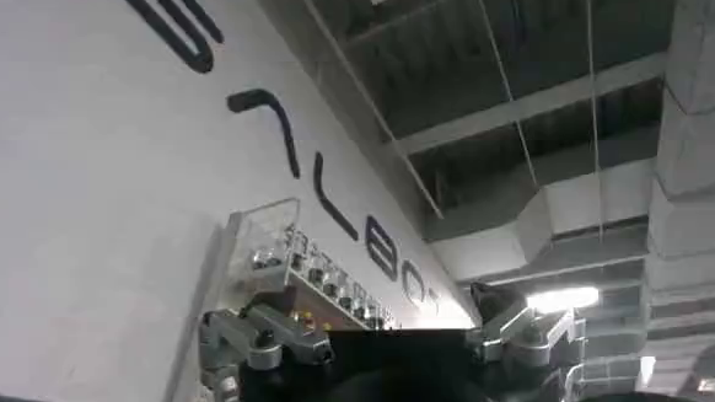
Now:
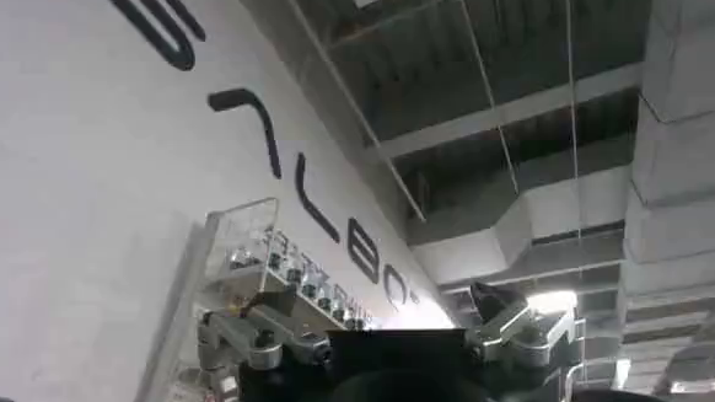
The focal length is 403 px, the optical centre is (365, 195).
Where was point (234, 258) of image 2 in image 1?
[255, 259]
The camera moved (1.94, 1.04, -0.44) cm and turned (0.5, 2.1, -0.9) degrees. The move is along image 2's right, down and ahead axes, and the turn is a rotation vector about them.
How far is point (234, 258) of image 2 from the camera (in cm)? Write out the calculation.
In image 1: (255, 259)
Lens distortion: small
With the camera's turn undone = (255, 259) rotated by (-0.5, -2.1, 0.9) degrees = (238, 261)
Disparity in x = 238 - 234 = 4 px, too small to triangulate
Depth: about 147.9 cm
